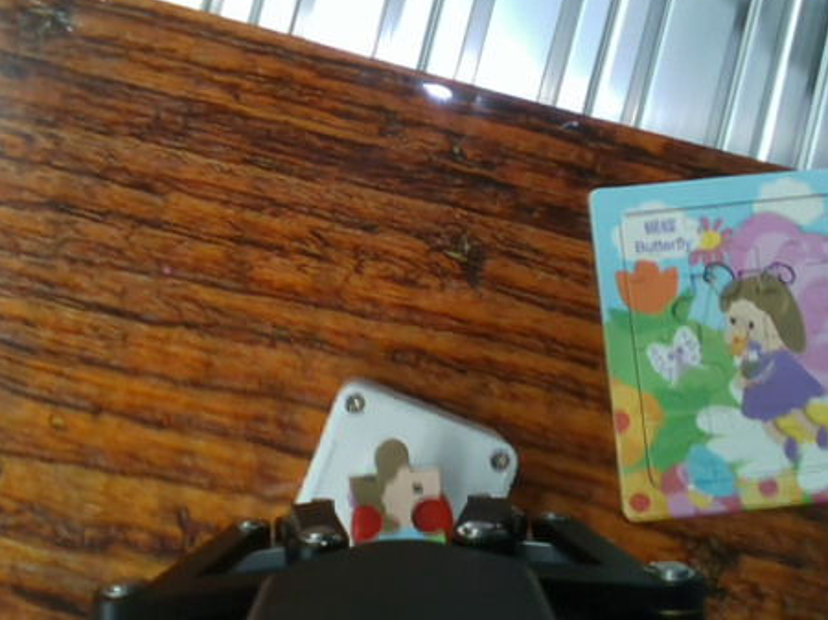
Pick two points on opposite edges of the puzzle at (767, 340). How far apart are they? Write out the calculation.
Physical size ≈ 15.0 cm
Edge pixels: (749, 176), (785, 505)
Size in the image = √((785 - 749)² + (505 - 176)²) = 331 px
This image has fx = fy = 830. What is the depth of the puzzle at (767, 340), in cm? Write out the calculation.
Distance from the camera = focal length · physical size / size in the image = 830 · 15.0 / 331 = 37.6 cm
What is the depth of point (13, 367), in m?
0.366
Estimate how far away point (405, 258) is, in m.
0.377
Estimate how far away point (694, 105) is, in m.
0.389
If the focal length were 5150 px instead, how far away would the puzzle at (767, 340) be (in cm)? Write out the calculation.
Distance from the camera = focal length · physical size / size in the image = 5150 · 15.0 / 331 = 233.4 cm
